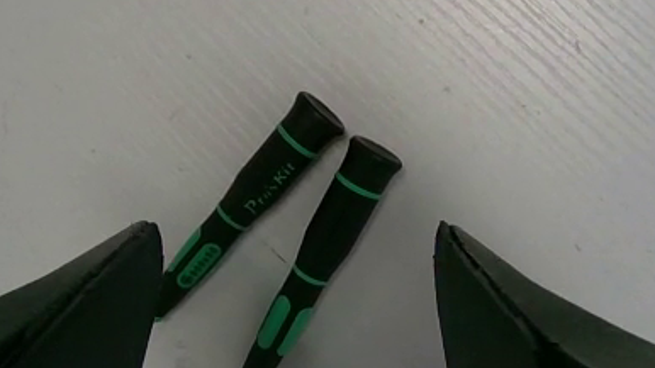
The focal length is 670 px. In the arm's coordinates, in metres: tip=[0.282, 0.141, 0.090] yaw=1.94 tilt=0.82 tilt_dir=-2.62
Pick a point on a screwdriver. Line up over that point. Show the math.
Screwdriver: at (367, 170)
Spot straight below the gripper: (337, 200)
Error right in the picture ≈ 0.009 m
Error up in the picture ≈ 0.010 m
Picture right, in the arm's axes = (cos(yaw), sin(yaw)) = (cos(1.94), sin(1.94)) = (-0.361, 0.933)
Picture up, in the arm's axes = (-sin(yaw), cos(yaw)) = (-0.933, -0.361)
Move = error right × picture right + error up × picture up = 0.009 × (-0.361, 0.933) + 0.010 × (-0.933, -0.361) = (-0.013, 0.005) m
Goal = tip + move = (0.282, 0.141) + (-0.013, 0.005) = (0.269, 0.146) m
Length of the move = √((-0.013)² + 0.005²) = 0.014 m
Lined up already (within 0.02 m)? 0.014 < 0.02, so yes
